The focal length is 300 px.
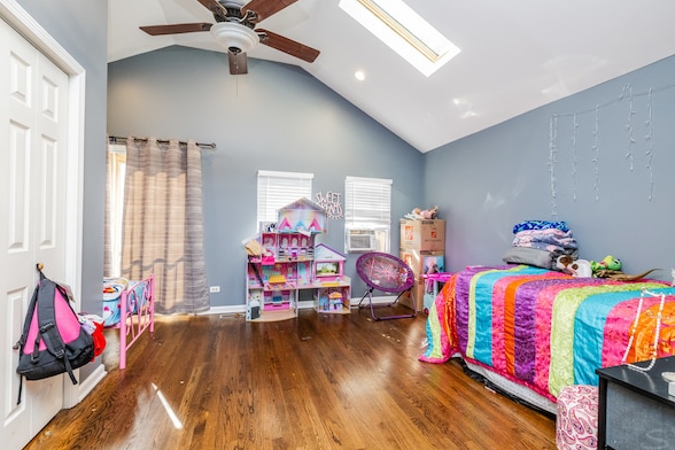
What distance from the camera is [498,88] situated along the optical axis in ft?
10.00

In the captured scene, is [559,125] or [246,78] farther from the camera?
[246,78]

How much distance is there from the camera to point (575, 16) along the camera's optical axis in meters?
2.12

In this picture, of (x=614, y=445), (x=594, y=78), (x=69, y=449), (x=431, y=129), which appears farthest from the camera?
(x=431, y=129)

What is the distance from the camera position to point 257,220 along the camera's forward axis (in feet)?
14.0

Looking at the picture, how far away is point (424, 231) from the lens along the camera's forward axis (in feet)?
14.0

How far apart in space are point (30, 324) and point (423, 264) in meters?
3.87

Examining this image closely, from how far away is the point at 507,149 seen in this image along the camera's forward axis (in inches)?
134

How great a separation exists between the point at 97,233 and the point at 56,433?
1.27 metres

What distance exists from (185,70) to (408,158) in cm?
339

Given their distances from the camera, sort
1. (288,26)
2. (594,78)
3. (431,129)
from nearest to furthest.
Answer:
(594,78), (288,26), (431,129)

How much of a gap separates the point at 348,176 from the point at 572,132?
2730mm

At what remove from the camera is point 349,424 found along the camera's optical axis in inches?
71.7

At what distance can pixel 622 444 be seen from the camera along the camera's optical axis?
95cm

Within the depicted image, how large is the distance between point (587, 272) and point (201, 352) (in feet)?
11.2

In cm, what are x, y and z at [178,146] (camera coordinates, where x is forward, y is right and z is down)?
(387, -198, -98)

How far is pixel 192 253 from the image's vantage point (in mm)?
3872

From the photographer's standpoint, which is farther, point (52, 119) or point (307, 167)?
point (307, 167)

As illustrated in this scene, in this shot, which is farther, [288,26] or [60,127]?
[288,26]

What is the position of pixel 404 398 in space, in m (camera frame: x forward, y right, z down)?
(2.09, 0.47, 1.21)

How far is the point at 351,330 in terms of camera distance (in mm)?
3514

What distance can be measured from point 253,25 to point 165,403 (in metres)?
2.76

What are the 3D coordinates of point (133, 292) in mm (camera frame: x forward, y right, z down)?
(2866, -1887, 625)
